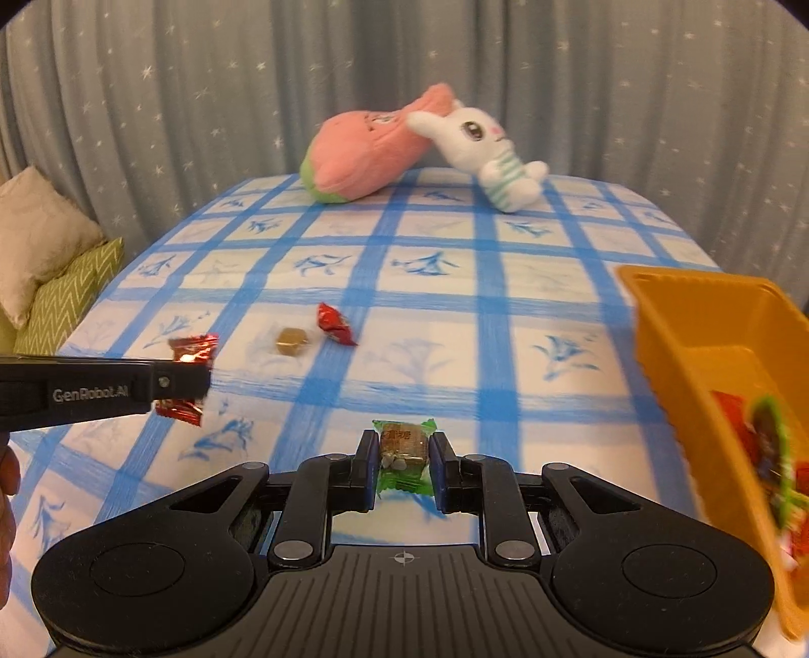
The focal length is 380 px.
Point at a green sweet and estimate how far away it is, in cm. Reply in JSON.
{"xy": [403, 446], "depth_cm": 13.0}
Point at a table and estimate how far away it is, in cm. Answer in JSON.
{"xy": [506, 314], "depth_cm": 30.6}
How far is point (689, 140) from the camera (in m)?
0.52
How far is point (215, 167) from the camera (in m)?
0.72
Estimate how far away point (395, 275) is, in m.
0.35
